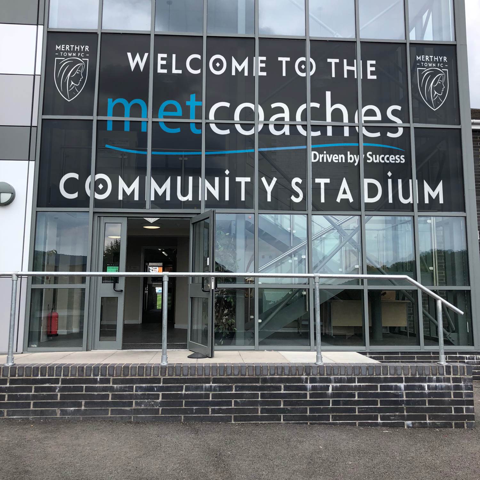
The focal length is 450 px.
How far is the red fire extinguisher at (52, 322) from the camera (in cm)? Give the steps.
Endpoints: (52, 308), (52, 336)
Physical span ≈ 37.9 cm
Span in pixels = 336 − 308 = 28 px
Distance from the camera = focal length × physical span ÷ span in pixels = 450 × 37.9 ÷ 28 = 609.1 cm
